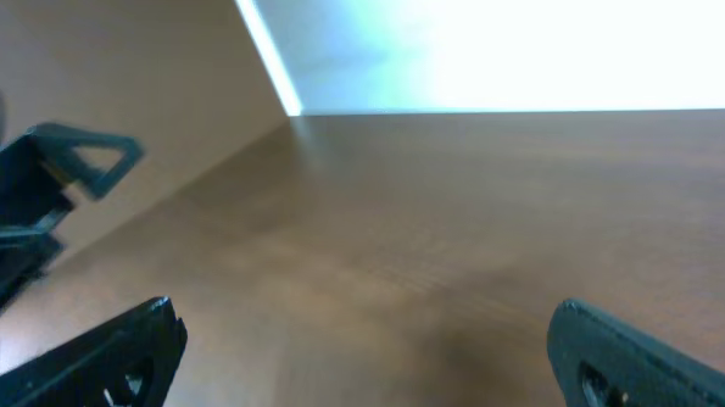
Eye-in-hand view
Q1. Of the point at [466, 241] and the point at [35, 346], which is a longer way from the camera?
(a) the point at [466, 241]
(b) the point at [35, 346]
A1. b

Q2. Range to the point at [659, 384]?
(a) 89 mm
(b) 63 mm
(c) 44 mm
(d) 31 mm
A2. b

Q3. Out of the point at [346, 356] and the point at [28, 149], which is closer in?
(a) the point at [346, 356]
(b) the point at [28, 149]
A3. b

